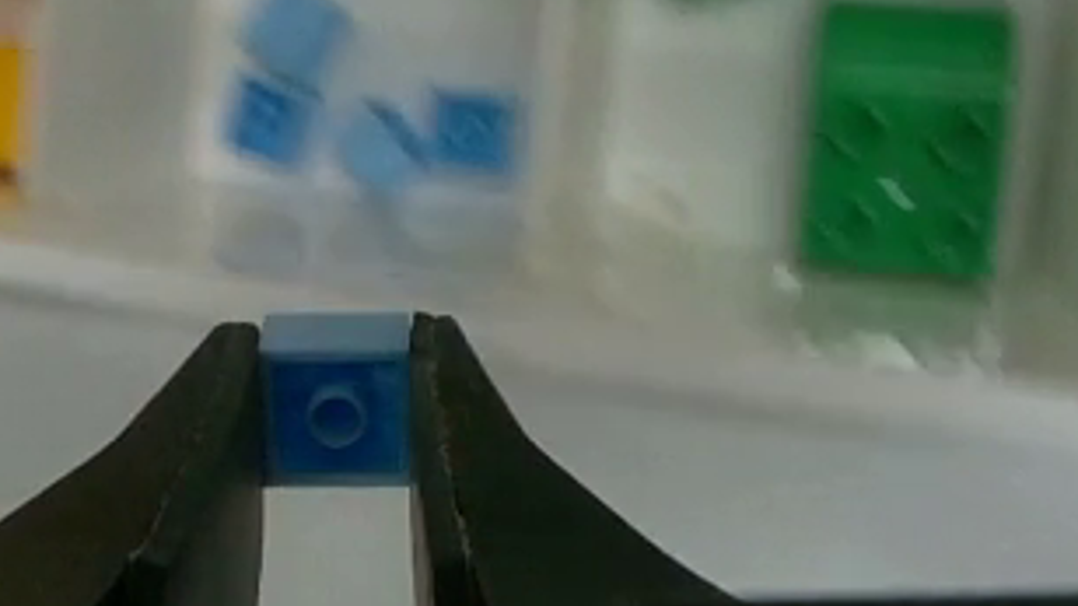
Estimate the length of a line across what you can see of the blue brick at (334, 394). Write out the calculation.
Real span ~ 1.6 cm
Edges: (334, 317), (334, 481)
Apparent span = 481 - 317 = 164 px
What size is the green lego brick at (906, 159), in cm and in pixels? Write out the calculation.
Real span ~ 4.5 cm
Edges: (897, 273), (920, 5)
Apparent span = sqrt((920 - 897)**2 + (273 - 5)**2) = 269 px
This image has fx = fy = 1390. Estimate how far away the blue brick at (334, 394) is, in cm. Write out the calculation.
Depth = focal length * real span / apparent span = 1390 * 1.6 / 164 = 13.6 cm
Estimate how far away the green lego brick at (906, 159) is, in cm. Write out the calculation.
Depth = focal length * real span / apparent span = 1390 * 4.5 / 269 = 23.3 cm
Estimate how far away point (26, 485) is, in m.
0.309
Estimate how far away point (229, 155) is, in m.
0.287
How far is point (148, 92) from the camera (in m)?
0.266
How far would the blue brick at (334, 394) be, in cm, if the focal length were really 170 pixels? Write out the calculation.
Depth = focal length * real span / apparent span = 170 * 1.6 / 164 = 1.7 cm
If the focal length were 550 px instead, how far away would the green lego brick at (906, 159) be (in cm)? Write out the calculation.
Depth = focal length * real span / apparent span = 550 * 4.5 / 269 = 9.2 cm
